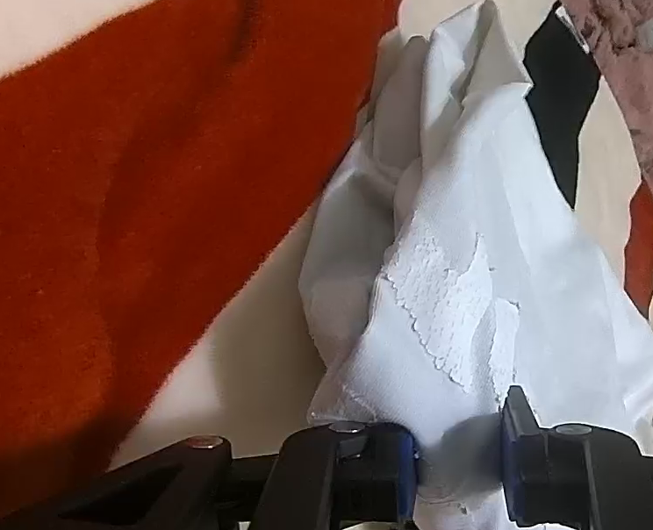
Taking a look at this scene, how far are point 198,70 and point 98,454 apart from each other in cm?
10.2

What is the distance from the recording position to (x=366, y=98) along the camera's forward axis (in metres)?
0.23

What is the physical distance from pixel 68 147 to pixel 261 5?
0.303 feet

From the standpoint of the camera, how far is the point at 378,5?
258 millimetres

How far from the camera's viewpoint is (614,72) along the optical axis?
0.99 m

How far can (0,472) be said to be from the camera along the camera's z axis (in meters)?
0.11

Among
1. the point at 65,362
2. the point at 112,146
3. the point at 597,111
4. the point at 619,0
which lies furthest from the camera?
the point at 619,0

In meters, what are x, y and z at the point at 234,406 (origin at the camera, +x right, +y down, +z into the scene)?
(-0.023, 0.033, 0.153)

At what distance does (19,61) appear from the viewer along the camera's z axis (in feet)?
0.42

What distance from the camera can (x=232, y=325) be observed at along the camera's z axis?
6.22 inches

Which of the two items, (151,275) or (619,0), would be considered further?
(619,0)

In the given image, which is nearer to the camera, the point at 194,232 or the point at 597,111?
the point at 194,232

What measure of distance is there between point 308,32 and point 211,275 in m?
0.10

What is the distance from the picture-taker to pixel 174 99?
0.533 feet

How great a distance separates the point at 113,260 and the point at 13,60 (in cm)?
4.9

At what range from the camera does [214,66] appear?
0.18 m

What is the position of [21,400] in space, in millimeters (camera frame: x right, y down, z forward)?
(-59, 25, 113)

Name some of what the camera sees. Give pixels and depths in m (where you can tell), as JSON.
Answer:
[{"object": "striped blanket", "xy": [15, 125], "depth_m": 0.124}, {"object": "white shirt", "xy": [498, 265]}]
